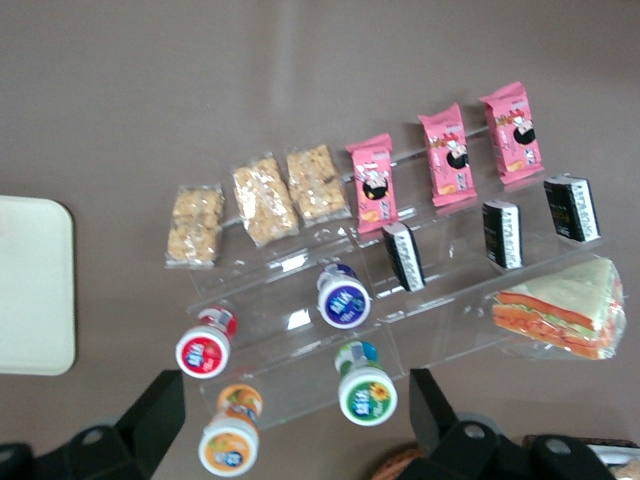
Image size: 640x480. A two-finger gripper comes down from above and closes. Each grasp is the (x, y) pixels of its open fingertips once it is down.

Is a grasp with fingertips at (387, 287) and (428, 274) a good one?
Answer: Yes

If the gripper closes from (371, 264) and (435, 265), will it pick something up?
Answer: Yes

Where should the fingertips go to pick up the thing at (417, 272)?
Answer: [[381, 261], [421, 247]]

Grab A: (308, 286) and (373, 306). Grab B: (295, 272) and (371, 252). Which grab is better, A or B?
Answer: A

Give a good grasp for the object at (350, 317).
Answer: [[310, 306], [372, 285]]

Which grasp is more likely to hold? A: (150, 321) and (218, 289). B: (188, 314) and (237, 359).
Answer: B

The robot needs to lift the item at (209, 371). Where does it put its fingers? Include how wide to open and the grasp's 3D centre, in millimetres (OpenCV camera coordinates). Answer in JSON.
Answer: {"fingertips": [[178, 326], [239, 356]], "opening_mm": 78, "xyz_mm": [-134, 117, 445]}

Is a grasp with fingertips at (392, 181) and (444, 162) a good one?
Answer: No

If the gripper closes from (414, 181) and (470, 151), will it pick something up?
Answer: Yes

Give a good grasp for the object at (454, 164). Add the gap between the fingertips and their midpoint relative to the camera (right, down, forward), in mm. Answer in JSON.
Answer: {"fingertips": [[416, 172], [467, 150]], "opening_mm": 76, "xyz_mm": [161, -109, 526]}

